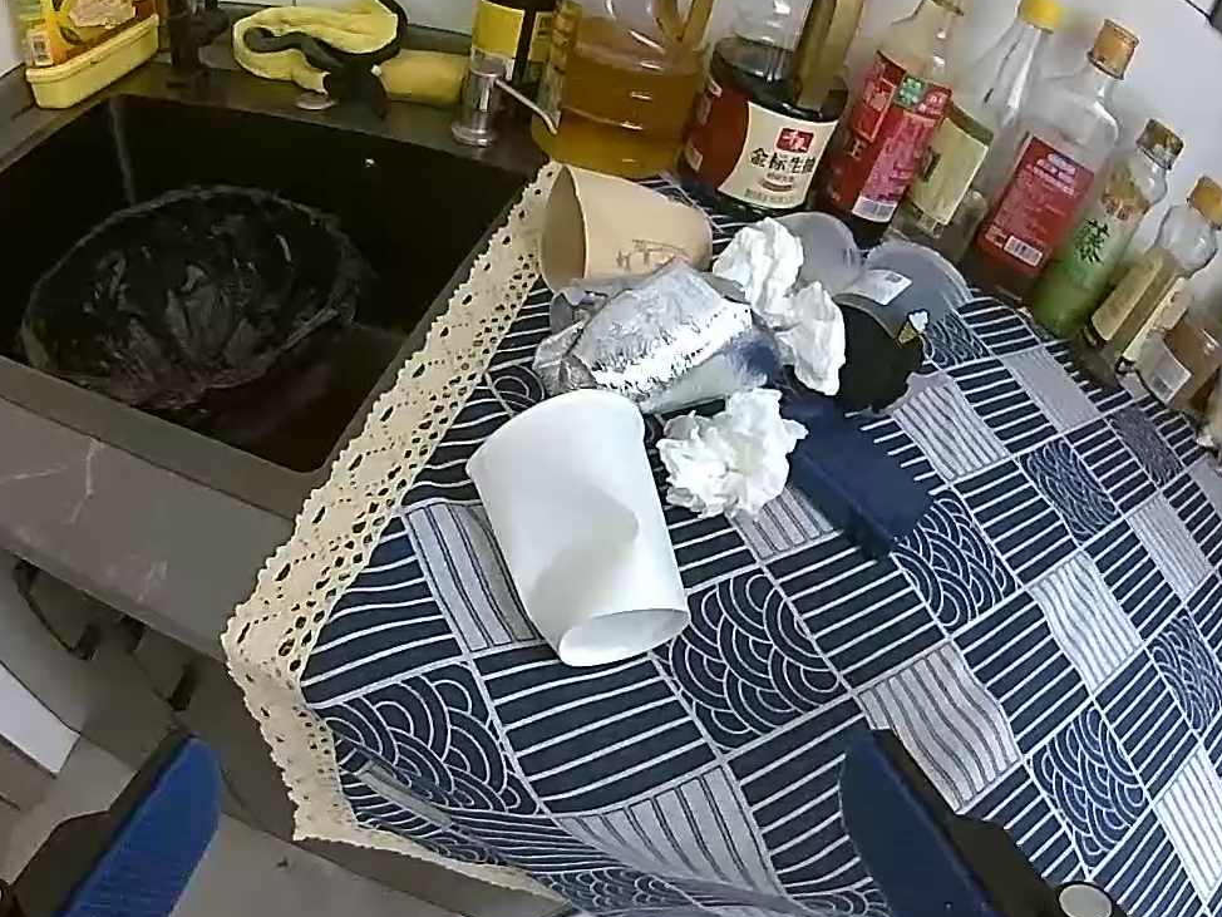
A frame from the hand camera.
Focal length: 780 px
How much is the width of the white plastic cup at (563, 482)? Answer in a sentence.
The real width of the white plastic cup at (563, 482) is roughly 2.5 inches.
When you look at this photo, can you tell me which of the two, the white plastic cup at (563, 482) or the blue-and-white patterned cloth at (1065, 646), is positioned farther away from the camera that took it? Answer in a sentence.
Given the white plastic cup at (563, 482) and the blue-and-white patterned cloth at (1065, 646), the farther one from the lens is the blue-and-white patterned cloth.
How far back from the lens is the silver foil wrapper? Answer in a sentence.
The photo places the silver foil wrapper at a depth of 12.2 inches.
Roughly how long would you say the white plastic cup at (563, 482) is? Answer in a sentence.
In real life, the white plastic cup at (563, 482) is about 4.2 inches long.
